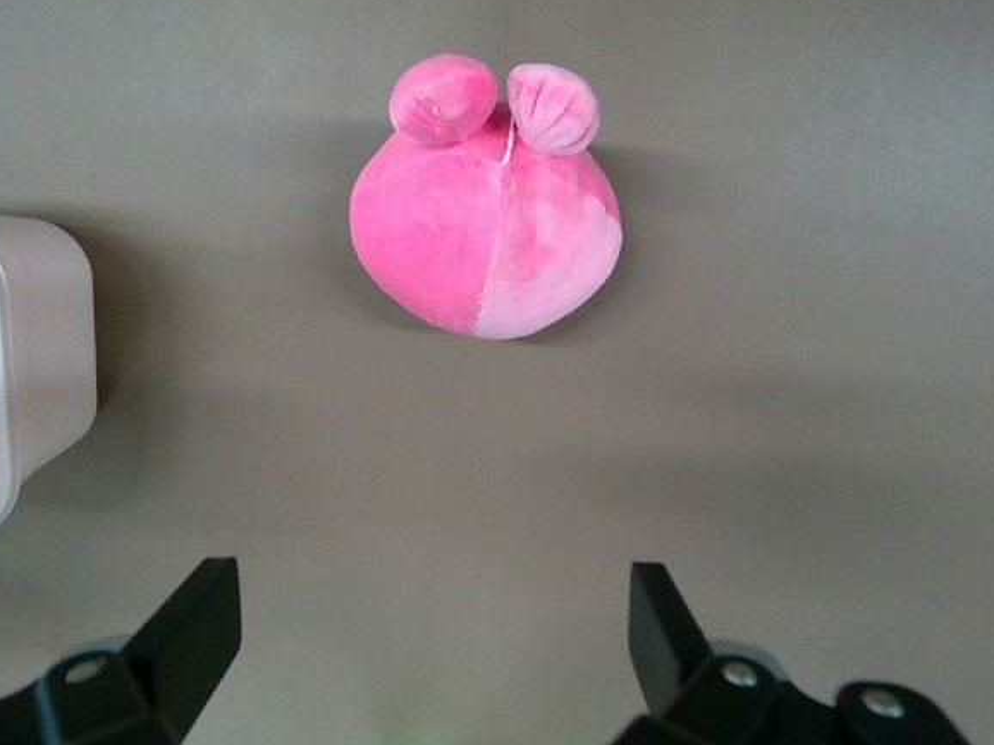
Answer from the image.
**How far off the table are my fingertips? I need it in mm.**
Approximately 391 millimetres.

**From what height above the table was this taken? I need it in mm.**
Approximately 539 millimetres.

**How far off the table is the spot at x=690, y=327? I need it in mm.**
Approximately 0 millimetres.

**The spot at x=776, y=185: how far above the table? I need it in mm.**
Approximately 0 millimetres.

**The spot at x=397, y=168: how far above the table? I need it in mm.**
Approximately 120 millimetres.

